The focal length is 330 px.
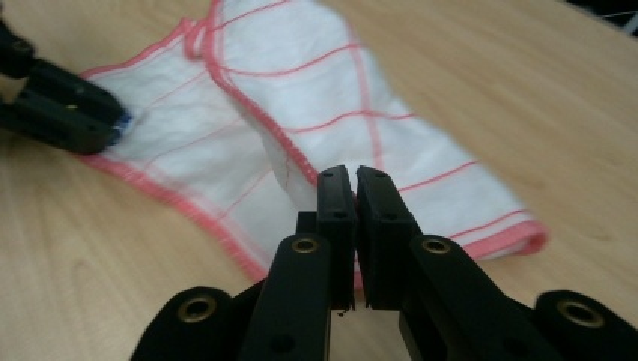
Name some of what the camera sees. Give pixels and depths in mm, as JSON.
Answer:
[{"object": "cloth", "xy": [316, 83], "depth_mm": 198}]

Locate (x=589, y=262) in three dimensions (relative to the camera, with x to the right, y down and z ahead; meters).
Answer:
(0.143, 0.043, 0.170)

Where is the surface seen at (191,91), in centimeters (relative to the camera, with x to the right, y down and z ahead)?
(-7.7, -5.5, 19.9)

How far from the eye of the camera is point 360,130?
7.22 inches

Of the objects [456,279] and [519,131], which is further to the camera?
[519,131]

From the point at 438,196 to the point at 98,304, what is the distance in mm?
161

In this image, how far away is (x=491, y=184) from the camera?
166 mm

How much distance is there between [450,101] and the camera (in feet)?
0.754

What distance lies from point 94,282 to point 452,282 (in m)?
0.145

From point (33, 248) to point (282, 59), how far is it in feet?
0.526

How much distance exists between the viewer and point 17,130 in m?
0.141

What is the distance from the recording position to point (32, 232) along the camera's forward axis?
0.147m

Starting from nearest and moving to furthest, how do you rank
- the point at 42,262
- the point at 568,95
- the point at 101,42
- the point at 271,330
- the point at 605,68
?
the point at 271,330, the point at 42,262, the point at 101,42, the point at 568,95, the point at 605,68

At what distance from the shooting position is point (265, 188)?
16.8cm

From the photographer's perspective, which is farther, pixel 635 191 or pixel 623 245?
pixel 635 191

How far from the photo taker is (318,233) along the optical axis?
7.9 centimetres

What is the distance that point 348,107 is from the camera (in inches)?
7.46

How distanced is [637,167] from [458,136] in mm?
122
